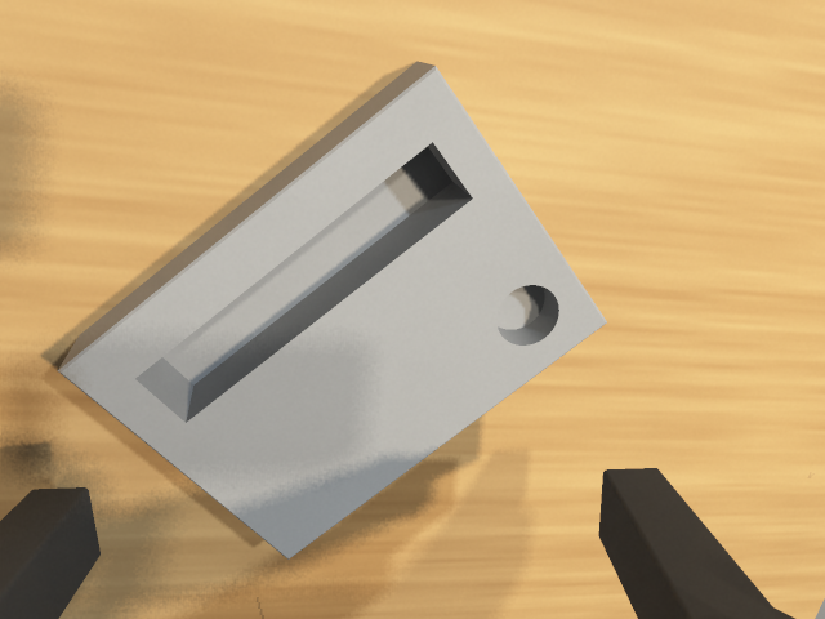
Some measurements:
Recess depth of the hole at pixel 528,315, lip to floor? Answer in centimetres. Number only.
0.8
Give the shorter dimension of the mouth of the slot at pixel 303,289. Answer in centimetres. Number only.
1.3
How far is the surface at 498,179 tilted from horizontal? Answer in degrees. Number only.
1
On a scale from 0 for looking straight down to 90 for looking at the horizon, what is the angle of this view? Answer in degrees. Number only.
25
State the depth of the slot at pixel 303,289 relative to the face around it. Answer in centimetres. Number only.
1.5
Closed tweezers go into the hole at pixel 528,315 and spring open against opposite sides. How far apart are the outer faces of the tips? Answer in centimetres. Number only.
1.3
